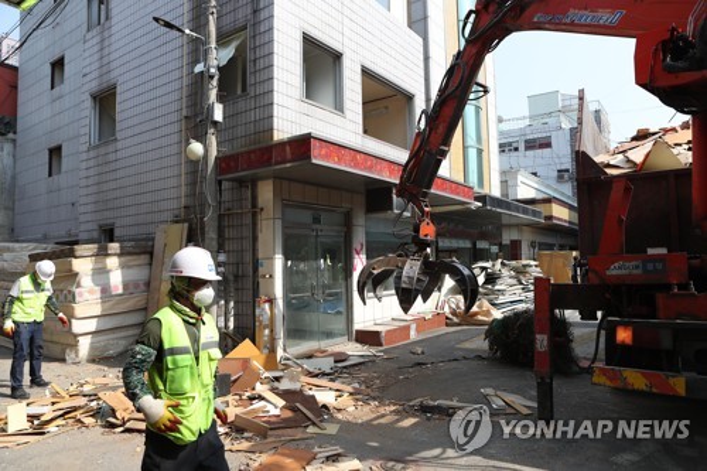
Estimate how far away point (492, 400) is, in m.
6.039
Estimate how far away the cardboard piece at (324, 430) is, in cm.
533.2
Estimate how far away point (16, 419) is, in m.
5.477
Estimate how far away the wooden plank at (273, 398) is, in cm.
605.5
